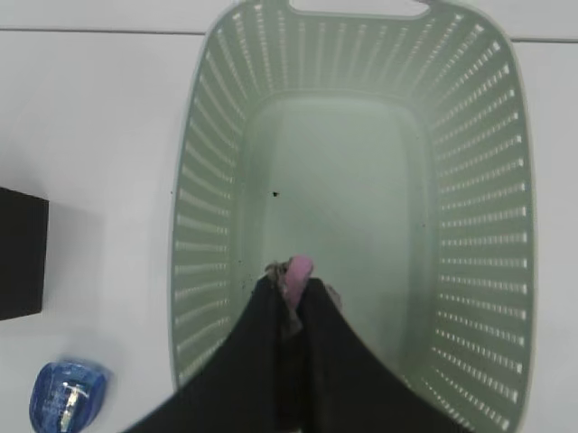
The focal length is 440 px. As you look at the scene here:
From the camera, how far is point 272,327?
9.0 centimetres

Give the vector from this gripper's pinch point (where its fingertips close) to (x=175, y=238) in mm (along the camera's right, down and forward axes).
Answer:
(-49, -8, 74)

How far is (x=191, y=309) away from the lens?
0.203 meters

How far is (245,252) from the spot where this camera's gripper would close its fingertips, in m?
0.158

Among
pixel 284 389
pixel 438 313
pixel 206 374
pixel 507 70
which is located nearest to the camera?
pixel 206 374

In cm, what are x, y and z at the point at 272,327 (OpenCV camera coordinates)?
(-0.4, 2.6, 9.1)

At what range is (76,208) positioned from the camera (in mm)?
286

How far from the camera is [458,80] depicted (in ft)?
0.787

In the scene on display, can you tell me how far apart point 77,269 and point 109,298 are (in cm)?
2.8

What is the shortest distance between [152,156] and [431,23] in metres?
0.185

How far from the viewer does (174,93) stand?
0.297 meters

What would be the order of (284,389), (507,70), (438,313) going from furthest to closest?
1. (438,313)
2. (507,70)
3. (284,389)

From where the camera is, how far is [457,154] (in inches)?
9.92

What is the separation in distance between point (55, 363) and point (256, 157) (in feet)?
0.558

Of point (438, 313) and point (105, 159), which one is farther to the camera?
point (105, 159)

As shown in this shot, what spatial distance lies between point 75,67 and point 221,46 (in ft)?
0.412

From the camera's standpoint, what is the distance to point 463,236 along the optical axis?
0.251 m

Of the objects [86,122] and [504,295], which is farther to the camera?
[86,122]

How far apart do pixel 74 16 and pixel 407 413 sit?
1.077 feet

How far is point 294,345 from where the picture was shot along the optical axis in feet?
0.333

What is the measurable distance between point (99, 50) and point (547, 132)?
11.89 inches

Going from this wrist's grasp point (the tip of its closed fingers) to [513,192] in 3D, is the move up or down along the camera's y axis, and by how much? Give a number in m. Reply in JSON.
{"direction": "up", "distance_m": 0.029}

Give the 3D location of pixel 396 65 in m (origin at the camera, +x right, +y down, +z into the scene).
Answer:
(0.064, -0.082, 0.270)

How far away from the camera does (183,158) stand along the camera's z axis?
21.3 centimetres

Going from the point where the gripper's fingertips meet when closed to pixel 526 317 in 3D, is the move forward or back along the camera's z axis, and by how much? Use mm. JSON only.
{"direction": "forward", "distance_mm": 77}

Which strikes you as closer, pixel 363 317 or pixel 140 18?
pixel 363 317

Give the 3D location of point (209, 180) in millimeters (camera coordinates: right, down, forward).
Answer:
(-45, -11, 247)
